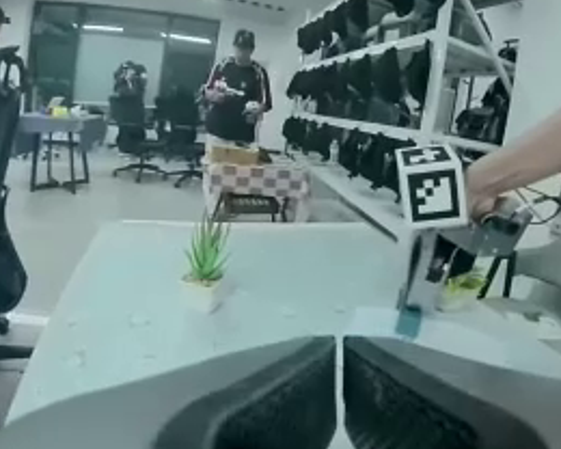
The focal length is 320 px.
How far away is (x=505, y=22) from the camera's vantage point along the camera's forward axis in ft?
12.738

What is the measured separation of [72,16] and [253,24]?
2891mm

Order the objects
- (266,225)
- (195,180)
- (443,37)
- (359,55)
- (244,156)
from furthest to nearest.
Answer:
(195,180) > (244,156) > (359,55) > (443,37) > (266,225)

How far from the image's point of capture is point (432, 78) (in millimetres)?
1122

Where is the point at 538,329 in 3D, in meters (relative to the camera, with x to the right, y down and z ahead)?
(0.874, 0.403, 0.918)

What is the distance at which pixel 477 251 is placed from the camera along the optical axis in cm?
31.5

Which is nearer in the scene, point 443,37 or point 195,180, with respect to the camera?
point 443,37

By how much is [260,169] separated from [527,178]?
1.847 metres

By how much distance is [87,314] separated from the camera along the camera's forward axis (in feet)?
1.311

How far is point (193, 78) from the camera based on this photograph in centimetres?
470.7

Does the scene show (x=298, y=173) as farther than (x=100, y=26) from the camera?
No

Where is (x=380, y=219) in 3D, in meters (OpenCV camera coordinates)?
(0.478, -0.019, 1.511)

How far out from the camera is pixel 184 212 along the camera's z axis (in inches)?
118.24

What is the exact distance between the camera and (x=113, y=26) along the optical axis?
4250 mm

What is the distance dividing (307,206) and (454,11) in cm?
151.0

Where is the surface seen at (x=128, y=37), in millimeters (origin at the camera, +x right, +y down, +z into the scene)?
(-2439, -2761, 4360)

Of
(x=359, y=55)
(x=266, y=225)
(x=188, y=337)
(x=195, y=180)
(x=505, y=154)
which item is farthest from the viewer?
(x=195, y=180)

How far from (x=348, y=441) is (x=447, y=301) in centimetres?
28.2

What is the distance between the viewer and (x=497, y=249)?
1.063 feet

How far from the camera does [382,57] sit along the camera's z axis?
1348mm

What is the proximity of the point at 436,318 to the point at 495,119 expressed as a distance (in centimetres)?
134.8

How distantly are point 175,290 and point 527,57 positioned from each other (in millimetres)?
1604

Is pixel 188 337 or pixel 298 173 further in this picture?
pixel 298 173
